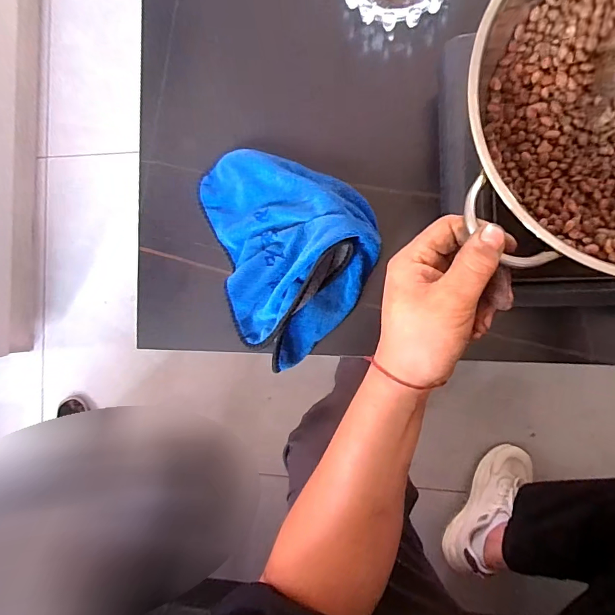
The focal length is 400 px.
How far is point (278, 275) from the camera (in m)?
0.425
